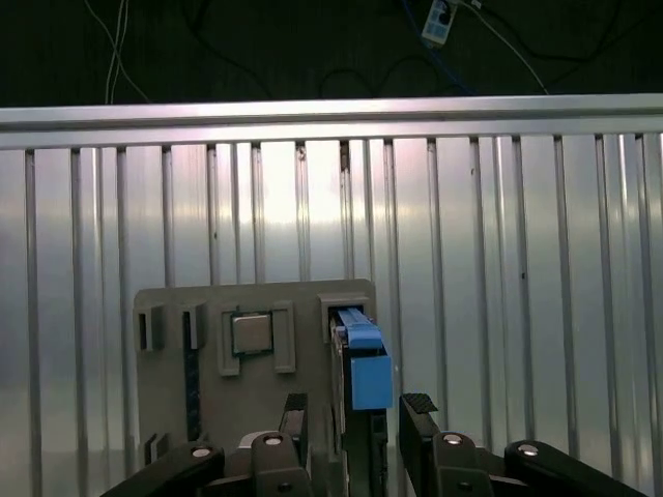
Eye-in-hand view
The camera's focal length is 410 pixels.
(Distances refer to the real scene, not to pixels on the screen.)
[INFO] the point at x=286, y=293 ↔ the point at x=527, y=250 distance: 22.5 cm
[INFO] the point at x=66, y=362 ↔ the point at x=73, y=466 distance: 9.0 cm
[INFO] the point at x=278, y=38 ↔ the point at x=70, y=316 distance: 109.4 cm
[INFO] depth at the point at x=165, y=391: 35.2 cm
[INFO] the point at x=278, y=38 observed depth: 120.5 cm
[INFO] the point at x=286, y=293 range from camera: 35.9 cm
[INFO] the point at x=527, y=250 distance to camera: 37.9 cm
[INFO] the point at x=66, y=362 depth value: 35.7 cm
